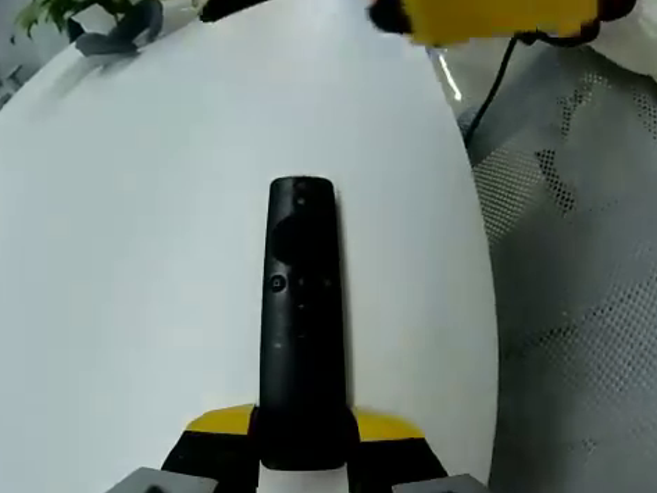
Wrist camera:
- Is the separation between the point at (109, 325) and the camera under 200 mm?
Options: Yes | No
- Yes
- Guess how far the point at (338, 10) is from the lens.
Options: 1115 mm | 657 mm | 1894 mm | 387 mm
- 387 mm
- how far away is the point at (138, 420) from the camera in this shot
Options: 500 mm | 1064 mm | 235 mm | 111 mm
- 111 mm
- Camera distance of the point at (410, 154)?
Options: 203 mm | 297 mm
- 203 mm
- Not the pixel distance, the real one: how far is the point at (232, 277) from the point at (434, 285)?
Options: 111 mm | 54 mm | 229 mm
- 111 mm
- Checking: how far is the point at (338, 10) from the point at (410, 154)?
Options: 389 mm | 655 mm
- 389 mm
